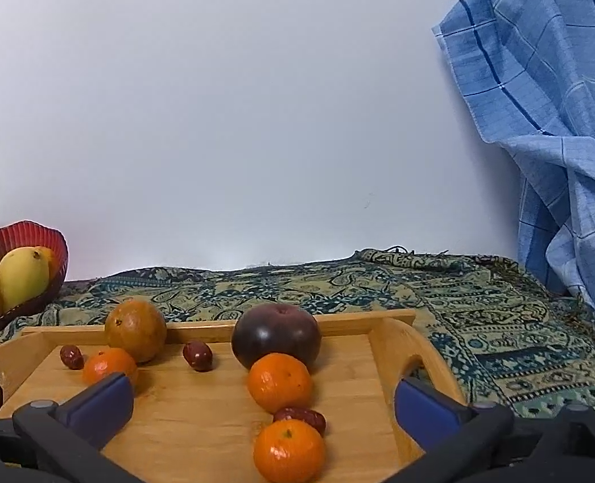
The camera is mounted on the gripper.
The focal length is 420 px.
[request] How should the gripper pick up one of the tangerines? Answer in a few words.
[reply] Gently, without squeezing hard
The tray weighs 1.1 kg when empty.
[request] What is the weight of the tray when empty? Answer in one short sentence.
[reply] The empty tray weighs 1.1 kg.
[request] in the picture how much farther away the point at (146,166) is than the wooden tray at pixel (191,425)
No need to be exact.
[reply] 17in
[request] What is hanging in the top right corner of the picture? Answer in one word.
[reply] Cloth
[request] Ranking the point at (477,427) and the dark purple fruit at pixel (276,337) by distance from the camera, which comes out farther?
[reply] The dark purple fruit at pixel (276,337)
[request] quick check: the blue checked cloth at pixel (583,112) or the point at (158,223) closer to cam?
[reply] The blue checked cloth at pixel (583,112)
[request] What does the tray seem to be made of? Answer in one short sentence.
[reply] It seems to be made of light-coloured wood.
